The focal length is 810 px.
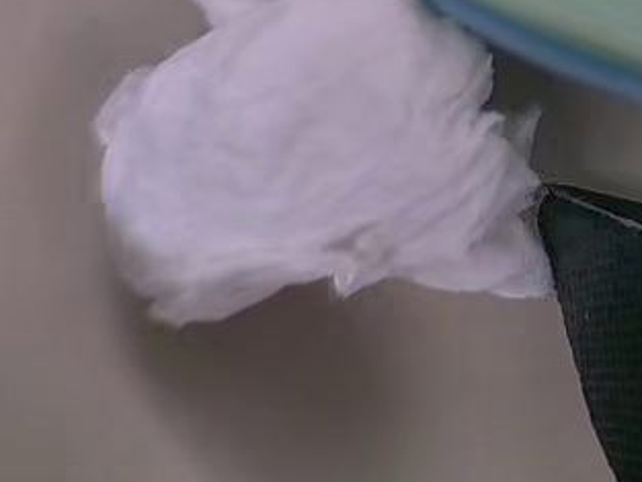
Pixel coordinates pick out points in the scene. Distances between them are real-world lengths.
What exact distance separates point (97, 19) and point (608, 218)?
0.084 metres

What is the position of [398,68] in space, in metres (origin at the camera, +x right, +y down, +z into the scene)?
(0.008, -0.018, 0.084)

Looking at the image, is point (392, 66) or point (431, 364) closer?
point (392, 66)

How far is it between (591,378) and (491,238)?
18 mm

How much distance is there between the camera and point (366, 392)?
0.362 feet

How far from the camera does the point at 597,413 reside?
9.3 cm

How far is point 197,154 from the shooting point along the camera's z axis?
89 mm

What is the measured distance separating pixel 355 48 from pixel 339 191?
0.59 inches

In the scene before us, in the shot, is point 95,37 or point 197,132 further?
point 95,37

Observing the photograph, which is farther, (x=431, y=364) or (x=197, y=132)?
(x=431, y=364)

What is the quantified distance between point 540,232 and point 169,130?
0.148ft

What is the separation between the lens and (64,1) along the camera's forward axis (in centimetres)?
13.0

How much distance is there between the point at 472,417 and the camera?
0.353ft

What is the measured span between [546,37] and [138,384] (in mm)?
70

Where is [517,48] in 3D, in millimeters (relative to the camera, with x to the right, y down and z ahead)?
(21, -21, 90)

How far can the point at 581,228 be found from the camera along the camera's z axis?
9.4 cm

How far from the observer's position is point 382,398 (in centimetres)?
11.0

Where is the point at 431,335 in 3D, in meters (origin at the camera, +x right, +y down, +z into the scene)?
(0.014, 0.012, 0.110)

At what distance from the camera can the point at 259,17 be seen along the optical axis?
0.088 meters

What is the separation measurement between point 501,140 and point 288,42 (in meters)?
0.025

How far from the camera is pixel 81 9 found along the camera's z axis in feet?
0.425
